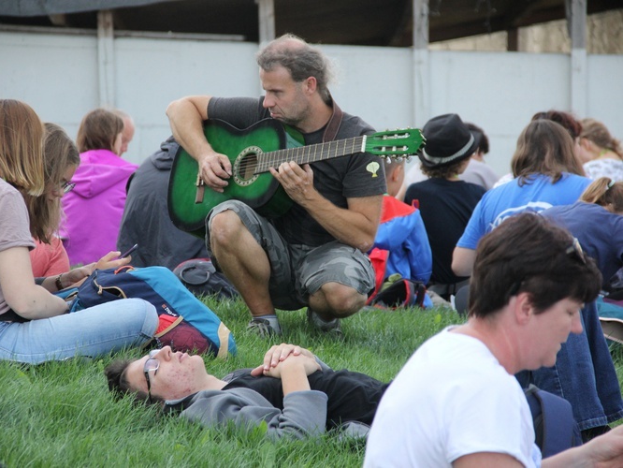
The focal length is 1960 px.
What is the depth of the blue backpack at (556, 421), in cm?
598.4
